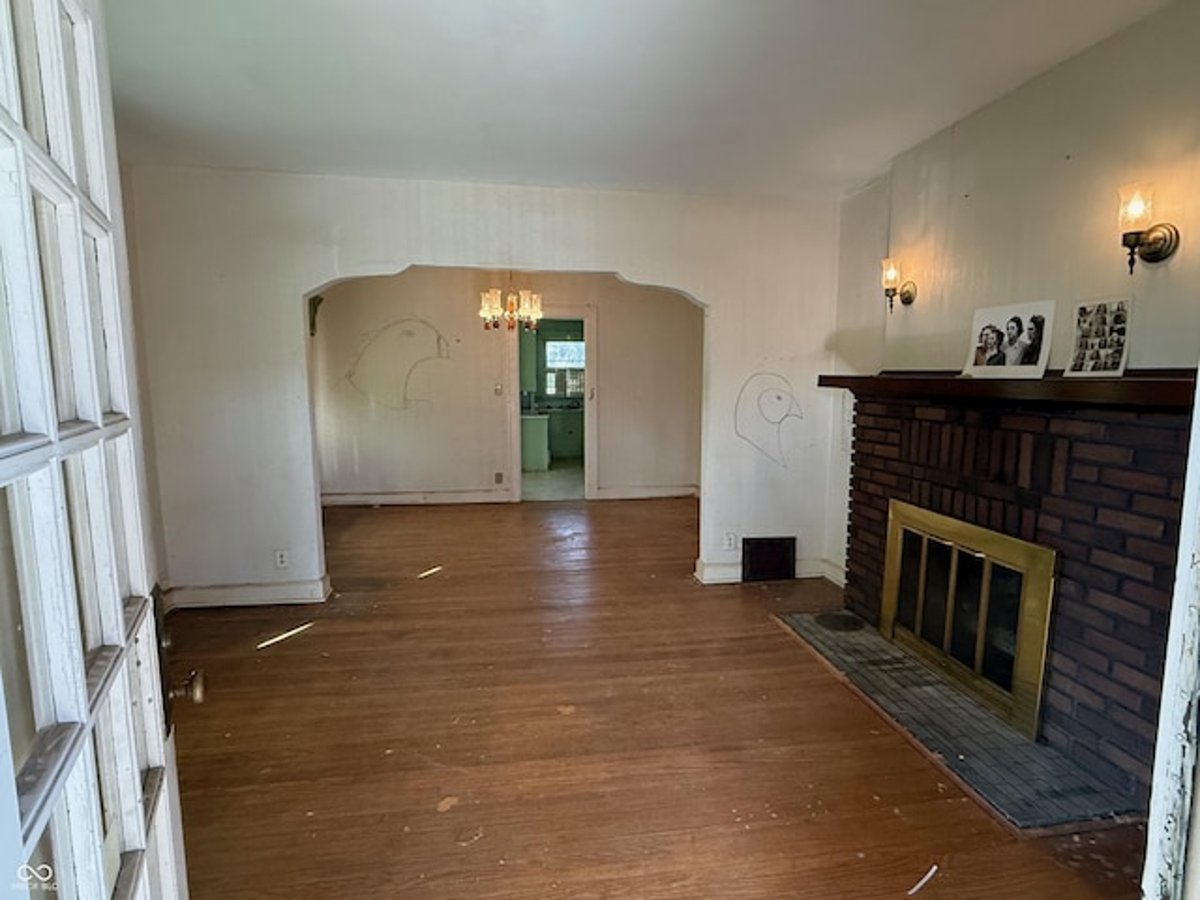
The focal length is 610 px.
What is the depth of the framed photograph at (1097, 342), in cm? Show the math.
Opposite edges: (1098, 299), (1098, 377)
True size ≈ 28.1 cm
Size in the image = 377 - 299 = 78 px
Depth = focal length * true size / size in the image = 610 * 28.1 / 78 = 219.8 cm
